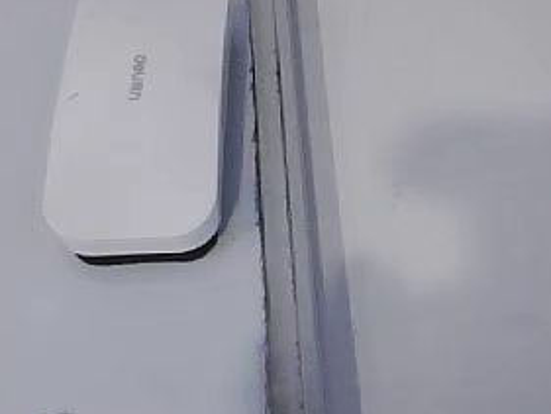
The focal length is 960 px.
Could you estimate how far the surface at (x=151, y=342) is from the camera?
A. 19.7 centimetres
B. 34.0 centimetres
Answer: B. 34.0 centimetres
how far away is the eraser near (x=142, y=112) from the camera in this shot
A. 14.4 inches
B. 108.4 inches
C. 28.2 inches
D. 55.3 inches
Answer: A. 14.4 inches
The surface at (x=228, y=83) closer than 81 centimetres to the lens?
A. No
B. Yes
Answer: B. Yes
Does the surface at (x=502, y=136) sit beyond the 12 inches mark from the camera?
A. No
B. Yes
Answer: B. Yes
